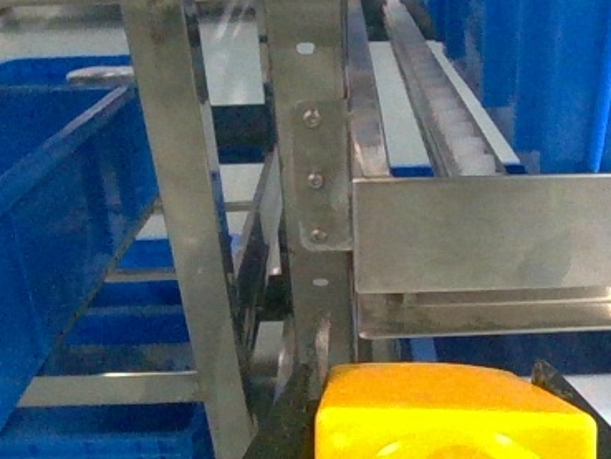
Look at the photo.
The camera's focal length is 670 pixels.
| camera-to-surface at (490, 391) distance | 8.1 centimetres |
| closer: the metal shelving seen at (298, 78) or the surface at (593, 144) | the surface at (593, 144) |
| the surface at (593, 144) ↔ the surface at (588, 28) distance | 5.8 centimetres |
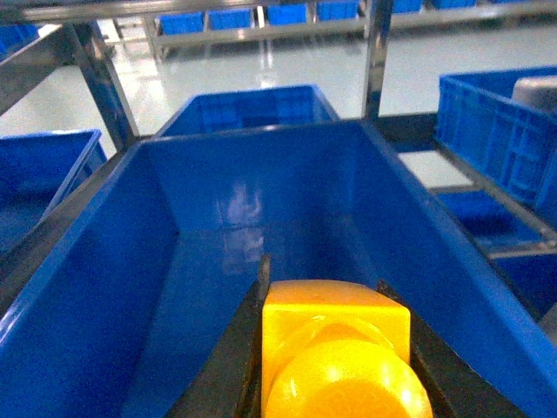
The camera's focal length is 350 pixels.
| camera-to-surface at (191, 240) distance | 59.2 centimetres |
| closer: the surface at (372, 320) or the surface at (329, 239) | the surface at (372, 320) |
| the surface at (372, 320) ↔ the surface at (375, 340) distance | 0.4 centimetres |
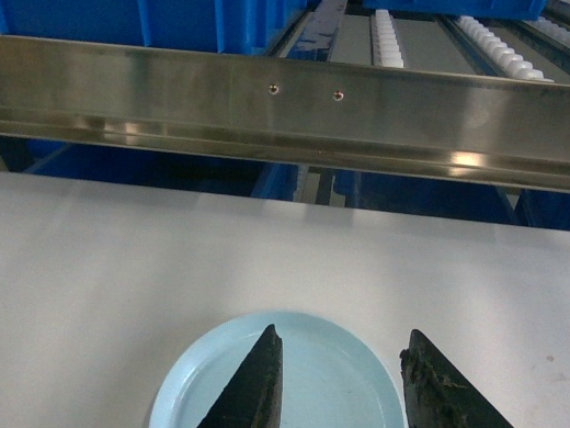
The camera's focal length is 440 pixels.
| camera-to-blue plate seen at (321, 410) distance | 32.4 centimetres |
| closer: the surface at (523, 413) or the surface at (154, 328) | the surface at (523, 413) |
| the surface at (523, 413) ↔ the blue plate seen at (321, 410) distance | 16.1 centimetres |
